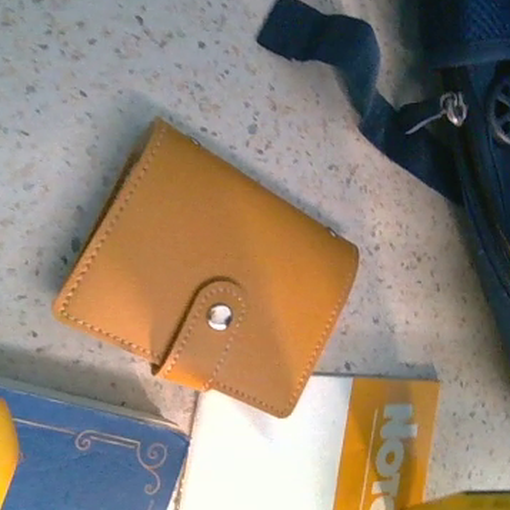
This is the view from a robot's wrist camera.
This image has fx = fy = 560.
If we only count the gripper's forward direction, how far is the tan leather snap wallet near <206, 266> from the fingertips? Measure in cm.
10.5 cm

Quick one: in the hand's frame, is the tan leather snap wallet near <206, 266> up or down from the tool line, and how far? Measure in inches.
down by 1.2 in

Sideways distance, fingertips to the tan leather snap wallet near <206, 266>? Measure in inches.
left by 1.2 in

